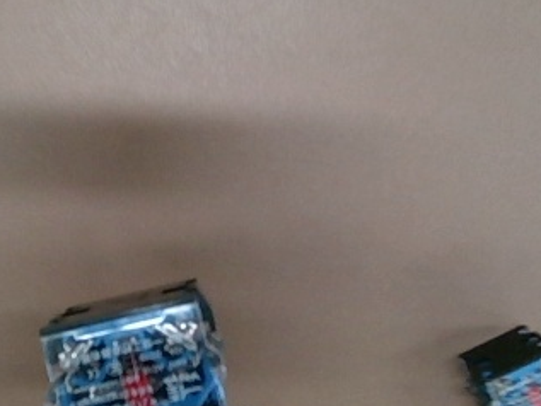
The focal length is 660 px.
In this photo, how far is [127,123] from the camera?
257 mm

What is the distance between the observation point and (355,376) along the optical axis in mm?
294

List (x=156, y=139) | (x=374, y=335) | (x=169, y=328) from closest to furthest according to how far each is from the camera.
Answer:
1. (x=169, y=328)
2. (x=156, y=139)
3. (x=374, y=335)

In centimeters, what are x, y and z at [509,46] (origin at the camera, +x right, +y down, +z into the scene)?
(9.5, -6.3, 27.6)

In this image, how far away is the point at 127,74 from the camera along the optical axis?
0.830ft

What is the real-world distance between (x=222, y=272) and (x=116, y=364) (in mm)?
139

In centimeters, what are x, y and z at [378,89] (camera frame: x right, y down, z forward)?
(4.2, -4.5, 27.1)

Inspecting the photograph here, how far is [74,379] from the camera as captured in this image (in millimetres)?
136

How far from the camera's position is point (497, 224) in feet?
0.95

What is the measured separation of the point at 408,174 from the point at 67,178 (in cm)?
13.9

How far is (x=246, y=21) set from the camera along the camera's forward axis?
0.842 feet

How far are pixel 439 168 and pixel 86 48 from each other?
5.94 inches

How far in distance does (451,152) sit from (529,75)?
4.4 centimetres

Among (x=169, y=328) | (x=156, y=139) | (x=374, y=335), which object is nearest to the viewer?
(x=169, y=328)

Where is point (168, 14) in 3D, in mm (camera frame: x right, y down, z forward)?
(-39, -72, 251)

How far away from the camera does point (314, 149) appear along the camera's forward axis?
10.68 inches

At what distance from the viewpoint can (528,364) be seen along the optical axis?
27.7 cm

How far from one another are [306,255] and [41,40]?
13.6 cm

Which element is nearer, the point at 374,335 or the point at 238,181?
the point at 238,181

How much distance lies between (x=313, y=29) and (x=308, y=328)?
0.407 ft

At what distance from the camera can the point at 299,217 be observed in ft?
0.91

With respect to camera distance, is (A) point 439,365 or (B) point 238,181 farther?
(A) point 439,365

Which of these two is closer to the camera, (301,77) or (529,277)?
(301,77)
